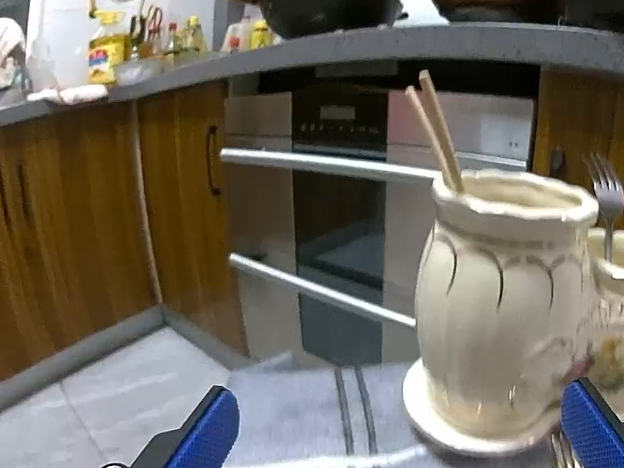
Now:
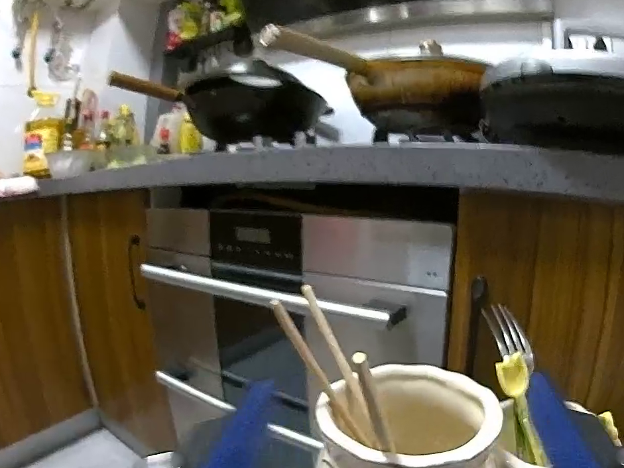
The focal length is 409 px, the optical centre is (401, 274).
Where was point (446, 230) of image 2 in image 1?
[528, 104]
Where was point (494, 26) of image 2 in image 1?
out of view
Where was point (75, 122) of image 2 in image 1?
[140, 36]
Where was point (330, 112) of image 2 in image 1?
[405, 16]
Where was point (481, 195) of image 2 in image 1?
[561, 75]
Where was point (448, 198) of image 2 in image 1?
[530, 76]
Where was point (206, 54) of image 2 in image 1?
out of view
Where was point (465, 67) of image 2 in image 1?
out of view
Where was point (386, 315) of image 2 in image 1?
hidden
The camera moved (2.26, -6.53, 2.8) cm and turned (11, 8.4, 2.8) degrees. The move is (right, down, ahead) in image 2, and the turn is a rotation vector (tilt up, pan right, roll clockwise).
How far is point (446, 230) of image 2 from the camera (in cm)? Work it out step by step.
In image 1: (528, 104)
Lens distortion: too large to triangulate
Estimated depth ~ 44.7 cm
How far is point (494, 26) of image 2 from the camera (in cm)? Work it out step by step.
In image 1: out of view, so can't triangulate
Estimated depth ~ 87.8 cm
